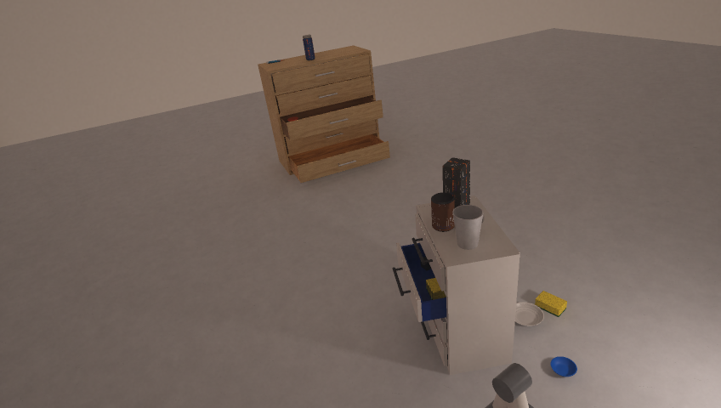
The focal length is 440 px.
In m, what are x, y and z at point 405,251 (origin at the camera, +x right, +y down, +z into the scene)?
(0.170, 0.177, 1.654)

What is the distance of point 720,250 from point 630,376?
2.947 feet

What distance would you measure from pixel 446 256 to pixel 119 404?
1.259 meters

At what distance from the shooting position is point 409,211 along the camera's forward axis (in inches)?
97.51

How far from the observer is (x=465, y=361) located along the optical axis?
4.857 ft

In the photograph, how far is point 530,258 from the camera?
1991 mm

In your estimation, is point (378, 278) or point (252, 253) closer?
point (378, 278)

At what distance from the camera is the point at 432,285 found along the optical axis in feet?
4.875

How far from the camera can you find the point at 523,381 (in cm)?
109.9

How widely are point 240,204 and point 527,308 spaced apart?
1.817 m

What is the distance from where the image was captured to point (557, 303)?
168.2cm

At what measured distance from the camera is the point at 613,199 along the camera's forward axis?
234.0 cm

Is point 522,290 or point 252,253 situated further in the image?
point 252,253

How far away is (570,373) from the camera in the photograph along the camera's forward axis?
1.447 m

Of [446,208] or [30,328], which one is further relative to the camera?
[30,328]

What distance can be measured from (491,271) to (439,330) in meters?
0.309

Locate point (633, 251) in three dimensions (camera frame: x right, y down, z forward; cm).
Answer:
(121.0, 20.9, 195.4)
